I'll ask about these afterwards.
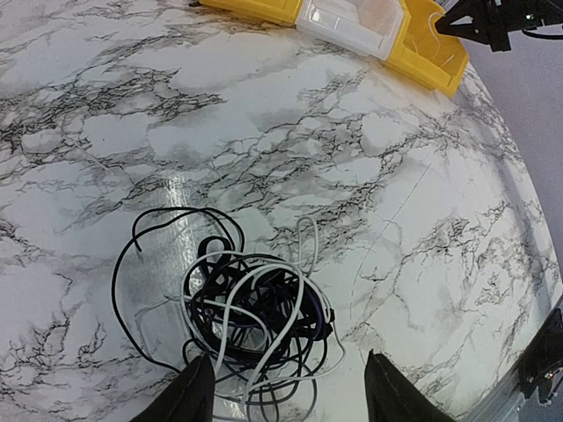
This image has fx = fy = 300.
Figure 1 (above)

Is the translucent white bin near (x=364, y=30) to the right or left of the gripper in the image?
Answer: Right
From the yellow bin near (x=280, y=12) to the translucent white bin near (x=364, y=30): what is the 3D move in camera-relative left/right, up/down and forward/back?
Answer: Right: 97 millimeters, down: 3 millimeters, forward: 22 millimeters
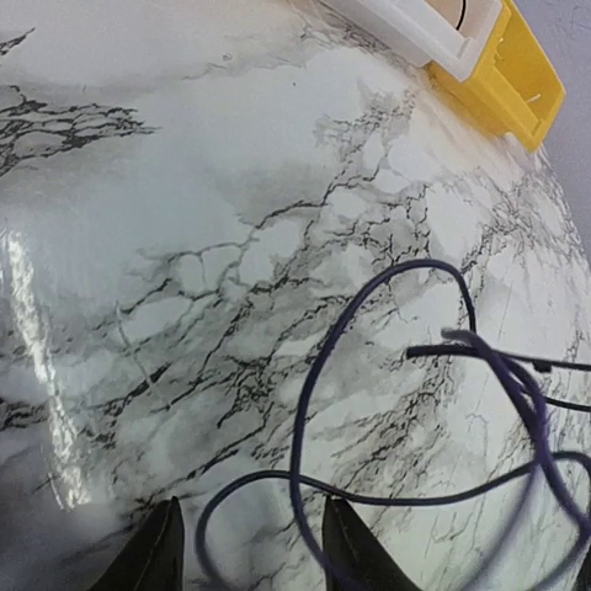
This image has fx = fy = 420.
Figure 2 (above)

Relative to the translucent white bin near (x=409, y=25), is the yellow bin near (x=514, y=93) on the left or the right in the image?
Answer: Right
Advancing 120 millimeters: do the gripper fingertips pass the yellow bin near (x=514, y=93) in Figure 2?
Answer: No
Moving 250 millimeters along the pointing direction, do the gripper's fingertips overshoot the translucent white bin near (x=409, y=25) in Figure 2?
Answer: Yes
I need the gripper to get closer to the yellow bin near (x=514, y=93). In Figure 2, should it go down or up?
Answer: Up
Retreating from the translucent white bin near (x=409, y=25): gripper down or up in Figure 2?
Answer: Down
